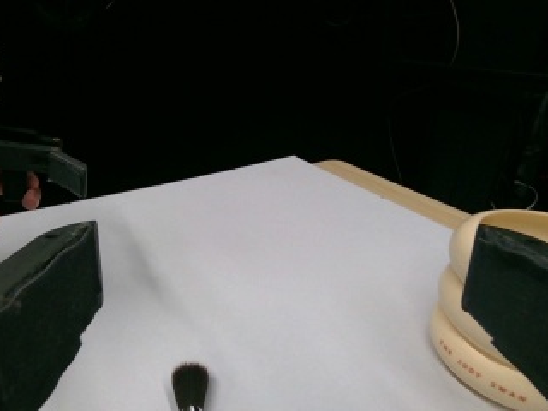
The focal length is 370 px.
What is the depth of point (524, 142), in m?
1.430
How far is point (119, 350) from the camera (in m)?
0.279
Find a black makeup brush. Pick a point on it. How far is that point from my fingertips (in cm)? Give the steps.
Where the fingertips would meet: pixel (274, 227), depth ≈ 11.2 cm
Black makeup brush: pixel (190, 377), depth ≈ 23.5 cm
Forward = object depth - fingertip depth = 23.5 - 11.2 = 12.3 cm
Right of the fingertips ≈ -4.3 cm
Down from the fingertips ≈ 10.3 cm
Total distance = √(forward² + right² + down²) = √(12.3² + (-4.3)² + 10.3²) = 16.6 cm
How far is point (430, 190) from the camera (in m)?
1.361
